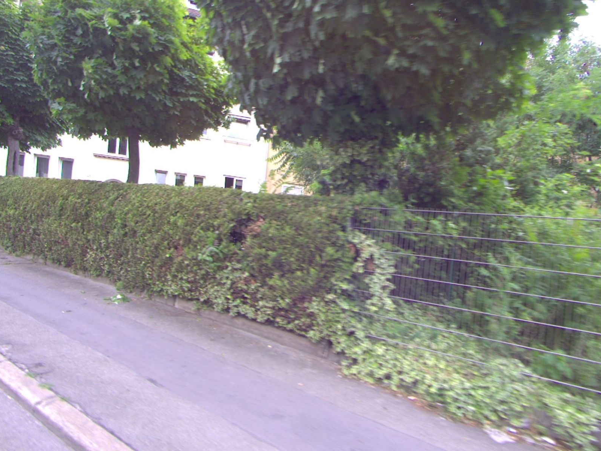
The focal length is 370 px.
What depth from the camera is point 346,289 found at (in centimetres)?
361

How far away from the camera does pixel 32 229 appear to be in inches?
293

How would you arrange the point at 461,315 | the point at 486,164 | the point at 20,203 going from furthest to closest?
the point at 20,203 > the point at 486,164 > the point at 461,315

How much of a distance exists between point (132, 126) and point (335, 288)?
4.82m

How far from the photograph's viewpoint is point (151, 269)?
5.35 m

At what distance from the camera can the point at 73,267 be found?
6.75m

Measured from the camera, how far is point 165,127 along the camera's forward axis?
21.3 ft

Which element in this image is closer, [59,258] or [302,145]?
[302,145]

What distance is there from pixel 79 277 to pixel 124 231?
1.69 m

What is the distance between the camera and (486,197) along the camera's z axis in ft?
13.4

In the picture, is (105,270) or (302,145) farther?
(105,270)

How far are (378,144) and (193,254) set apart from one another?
264 centimetres

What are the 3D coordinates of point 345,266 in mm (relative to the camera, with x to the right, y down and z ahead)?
(453, 392, 3682)

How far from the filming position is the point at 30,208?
7422 mm

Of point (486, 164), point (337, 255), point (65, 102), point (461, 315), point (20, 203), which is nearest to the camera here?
point (337, 255)

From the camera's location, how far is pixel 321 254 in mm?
3768

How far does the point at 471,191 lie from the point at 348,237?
5.88 ft

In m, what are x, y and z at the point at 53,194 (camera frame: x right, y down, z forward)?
(-4.50, -0.55, 7.01)

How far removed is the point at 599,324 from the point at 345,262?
7.28 ft

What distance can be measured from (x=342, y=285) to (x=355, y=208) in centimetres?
75

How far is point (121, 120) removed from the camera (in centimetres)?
609

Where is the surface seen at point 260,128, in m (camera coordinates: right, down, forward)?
(-0.45, -1.06, 4.27)

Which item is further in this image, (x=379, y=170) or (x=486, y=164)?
(x=486, y=164)
